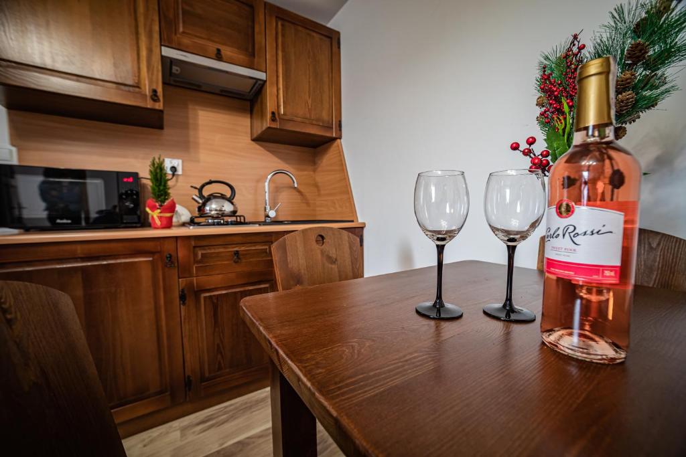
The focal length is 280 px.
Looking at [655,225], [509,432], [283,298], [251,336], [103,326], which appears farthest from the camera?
[251,336]

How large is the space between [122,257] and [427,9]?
1807mm

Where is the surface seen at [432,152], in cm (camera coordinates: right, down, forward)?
(45, -38, 140)

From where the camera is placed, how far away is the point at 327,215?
2.25 meters

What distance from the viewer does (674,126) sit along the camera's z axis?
2.49 ft

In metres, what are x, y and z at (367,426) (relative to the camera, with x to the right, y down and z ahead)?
(0.02, 0.16, 0.22)

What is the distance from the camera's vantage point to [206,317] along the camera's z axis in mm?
1322

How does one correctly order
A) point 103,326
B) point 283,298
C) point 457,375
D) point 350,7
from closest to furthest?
point 457,375
point 283,298
point 103,326
point 350,7

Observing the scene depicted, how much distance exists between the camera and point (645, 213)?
82cm

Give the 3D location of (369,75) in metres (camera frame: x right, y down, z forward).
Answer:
(0.17, -0.99, 1.79)

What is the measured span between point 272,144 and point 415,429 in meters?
2.21

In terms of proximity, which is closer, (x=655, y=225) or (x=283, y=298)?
(x=283, y=298)

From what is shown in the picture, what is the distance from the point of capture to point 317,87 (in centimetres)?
196

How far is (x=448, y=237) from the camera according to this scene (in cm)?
49

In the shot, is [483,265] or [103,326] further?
[103,326]

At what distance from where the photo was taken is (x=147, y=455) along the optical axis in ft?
3.59

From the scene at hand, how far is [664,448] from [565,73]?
72 cm

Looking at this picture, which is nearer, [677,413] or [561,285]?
[677,413]

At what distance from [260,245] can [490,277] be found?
43.0 inches

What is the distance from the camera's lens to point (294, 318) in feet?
1.51

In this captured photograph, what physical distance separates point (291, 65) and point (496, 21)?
1219mm

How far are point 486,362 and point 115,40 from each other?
192 cm

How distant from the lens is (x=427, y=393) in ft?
0.87
